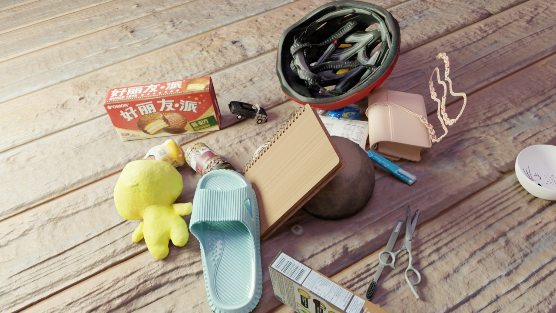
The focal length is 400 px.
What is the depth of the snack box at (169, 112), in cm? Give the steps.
Opposite edges: (108, 116), (218, 102)
True size parallel to the image plane ≈ 25.1 cm
Apparent size = √((218 - 108)² + (116 - 102)²) = 111 px
Distance from the camera = focal length × true size / apparent size = 400 × 25.1 / 111 = 90.5 cm
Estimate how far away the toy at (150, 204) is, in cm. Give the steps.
Opposite edges: (156, 160), (156, 259)
True size parallel to the image plane ≈ 18.3 cm
Apparent size = 259 - 160 = 99 px
Distance from the camera = focal length × true size / apparent size = 400 × 18.3 / 99 = 73.9 cm
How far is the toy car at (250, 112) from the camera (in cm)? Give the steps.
Opposite edges: (228, 107), (267, 115)
True size parallel to the image plane ≈ 9.1 cm
Apparent size = √((267 - 228)² + (115 - 107)²) = 40 px
Distance from the camera = focal length × true size / apparent size = 400 × 9.1 / 40 = 91.0 cm
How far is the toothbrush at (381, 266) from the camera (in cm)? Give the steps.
Opposite edges: (401, 219), (368, 299)
True size parallel to the image plane ≈ 14.3 cm
Apparent size = √((401 - 368)² + (299 - 219)²) = 87 px
Distance from the camera = focal length × true size / apparent size = 400 × 14.3 / 87 = 65.7 cm
